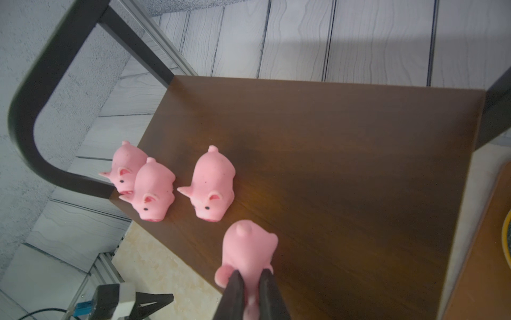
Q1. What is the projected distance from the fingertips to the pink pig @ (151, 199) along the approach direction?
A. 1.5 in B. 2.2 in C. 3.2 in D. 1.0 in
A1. B. 2.2 in

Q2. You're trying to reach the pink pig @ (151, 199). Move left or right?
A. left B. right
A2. A. left

